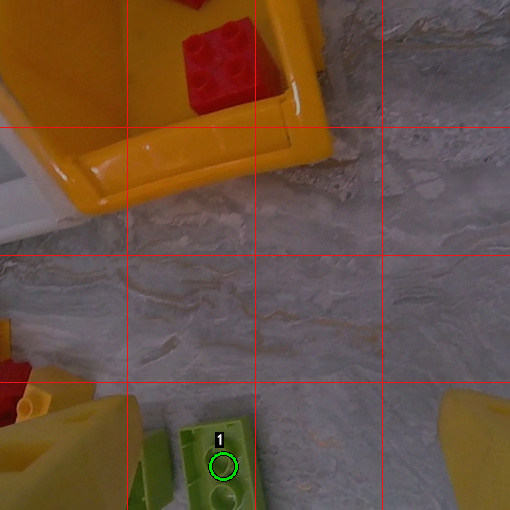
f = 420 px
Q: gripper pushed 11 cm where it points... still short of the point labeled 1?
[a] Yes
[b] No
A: [b] No
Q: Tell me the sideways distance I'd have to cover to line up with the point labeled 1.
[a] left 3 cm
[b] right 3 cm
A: [a] left 3 cm
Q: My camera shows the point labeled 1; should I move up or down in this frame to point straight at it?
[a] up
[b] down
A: [b] down
